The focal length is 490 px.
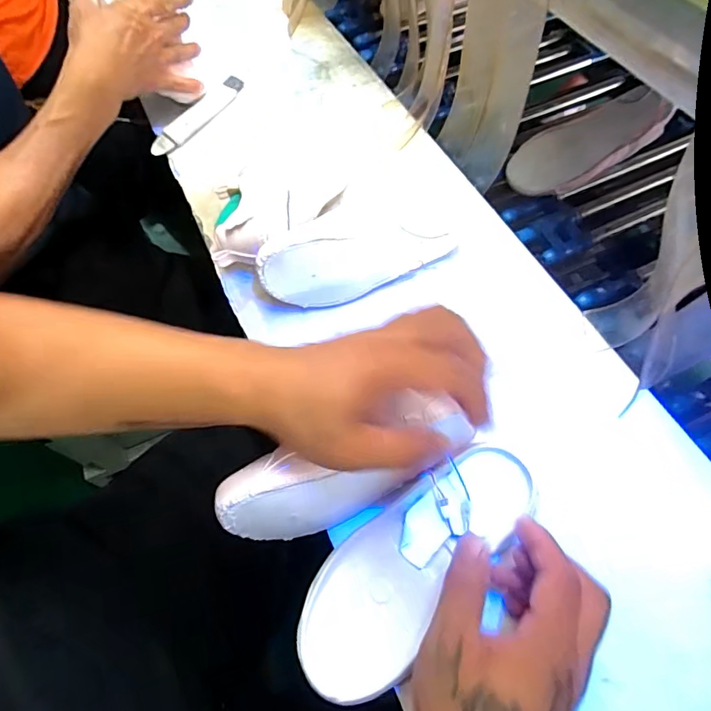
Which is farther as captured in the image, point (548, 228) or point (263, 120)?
point (263, 120)

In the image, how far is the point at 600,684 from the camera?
0.319m

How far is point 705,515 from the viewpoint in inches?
14.54

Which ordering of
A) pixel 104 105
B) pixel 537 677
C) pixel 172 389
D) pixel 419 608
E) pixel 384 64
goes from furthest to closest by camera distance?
pixel 384 64
pixel 104 105
pixel 419 608
pixel 172 389
pixel 537 677

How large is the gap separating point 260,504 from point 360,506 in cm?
8.3

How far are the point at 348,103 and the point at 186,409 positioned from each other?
0.510 metres

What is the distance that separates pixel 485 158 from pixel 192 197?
0.336 meters

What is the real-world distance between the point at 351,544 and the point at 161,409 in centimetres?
16.3

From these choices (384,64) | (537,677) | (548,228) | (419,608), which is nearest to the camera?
(537,677)

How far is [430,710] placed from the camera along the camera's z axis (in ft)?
0.834

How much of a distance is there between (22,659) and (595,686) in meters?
0.349

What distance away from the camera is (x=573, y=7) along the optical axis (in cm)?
35.9

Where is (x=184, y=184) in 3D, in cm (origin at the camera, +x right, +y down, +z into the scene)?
(-20.2, -20.2, 57.8)

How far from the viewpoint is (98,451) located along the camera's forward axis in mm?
941

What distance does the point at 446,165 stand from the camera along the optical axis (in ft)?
1.827

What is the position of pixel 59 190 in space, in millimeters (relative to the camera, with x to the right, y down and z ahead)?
(-290, -162, 480)

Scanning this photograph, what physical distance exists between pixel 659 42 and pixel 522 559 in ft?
1.104

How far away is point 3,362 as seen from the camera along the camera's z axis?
0.279m

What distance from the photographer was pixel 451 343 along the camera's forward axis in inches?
11.37

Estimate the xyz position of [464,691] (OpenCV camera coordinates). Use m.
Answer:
(0.055, 0.169, 0.246)

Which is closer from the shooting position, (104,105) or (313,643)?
(313,643)

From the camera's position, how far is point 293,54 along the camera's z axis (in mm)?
697

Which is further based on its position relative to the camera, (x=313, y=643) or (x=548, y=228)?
(x=548, y=228)
